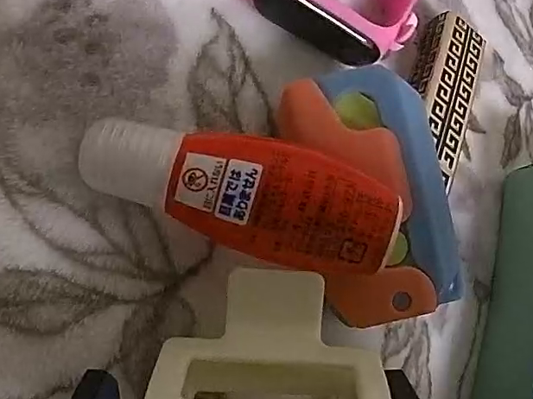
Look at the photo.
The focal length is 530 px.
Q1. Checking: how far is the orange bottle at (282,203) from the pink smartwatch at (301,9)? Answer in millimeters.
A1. 67 mm

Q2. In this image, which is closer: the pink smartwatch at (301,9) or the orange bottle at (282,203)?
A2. The orange bottle

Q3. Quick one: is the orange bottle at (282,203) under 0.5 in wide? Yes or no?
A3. No

